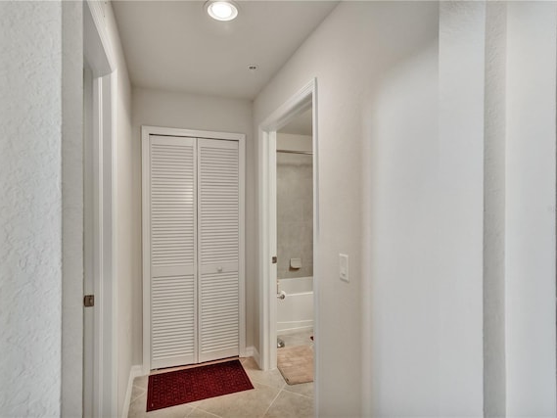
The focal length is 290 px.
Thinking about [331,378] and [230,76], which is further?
[230,76]

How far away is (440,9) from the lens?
742mm

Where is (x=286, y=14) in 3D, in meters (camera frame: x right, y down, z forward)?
(0.04, -1.03, 1.52)

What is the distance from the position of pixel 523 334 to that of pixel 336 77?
1272 millimetres

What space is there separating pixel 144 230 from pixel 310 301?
6.89 feet

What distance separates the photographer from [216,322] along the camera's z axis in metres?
2.61

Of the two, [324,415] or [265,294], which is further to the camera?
[265,294]

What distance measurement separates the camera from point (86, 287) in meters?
1.34

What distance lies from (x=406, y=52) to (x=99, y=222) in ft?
4.98

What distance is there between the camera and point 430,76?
96cm

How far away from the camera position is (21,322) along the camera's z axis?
1.02ft

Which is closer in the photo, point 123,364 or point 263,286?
point 123,364

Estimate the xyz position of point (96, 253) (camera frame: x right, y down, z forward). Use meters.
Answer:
(-0.89, 0.21, 1.37)

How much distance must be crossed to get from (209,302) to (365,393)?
165 cm

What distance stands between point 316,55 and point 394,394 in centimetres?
169

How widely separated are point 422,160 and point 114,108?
4.79ft

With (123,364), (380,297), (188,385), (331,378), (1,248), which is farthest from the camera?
(188,385)

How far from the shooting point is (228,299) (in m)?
2.66

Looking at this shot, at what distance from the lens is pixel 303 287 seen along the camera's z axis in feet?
12.9

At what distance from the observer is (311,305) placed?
137 inches

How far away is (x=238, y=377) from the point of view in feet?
7.69

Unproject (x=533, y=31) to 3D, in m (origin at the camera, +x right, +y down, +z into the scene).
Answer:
(0.52, -0.36, 0.61)

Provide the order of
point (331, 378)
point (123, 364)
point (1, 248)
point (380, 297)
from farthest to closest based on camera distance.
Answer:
point (123, 364), point (331, 378), point (380, 297), point (1, 248)
